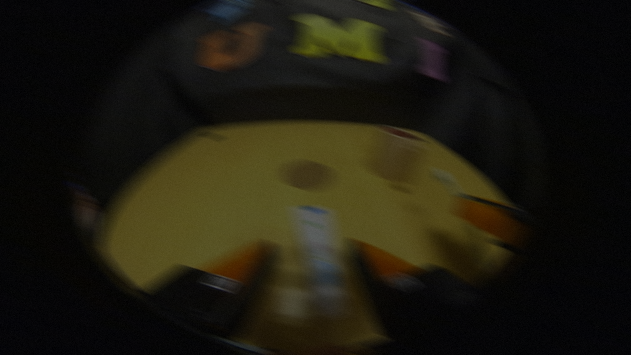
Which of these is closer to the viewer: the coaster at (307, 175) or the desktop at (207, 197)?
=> desktop
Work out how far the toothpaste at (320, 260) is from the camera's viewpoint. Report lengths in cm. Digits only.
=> 14.8
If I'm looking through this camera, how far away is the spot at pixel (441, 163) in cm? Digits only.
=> 38.1
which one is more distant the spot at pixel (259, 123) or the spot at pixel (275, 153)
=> spot at pixel (259, 123)
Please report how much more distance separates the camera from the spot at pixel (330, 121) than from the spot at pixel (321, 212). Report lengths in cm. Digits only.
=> 41.3
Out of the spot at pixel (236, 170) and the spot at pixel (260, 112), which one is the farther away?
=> spot at pixel (260, 112)
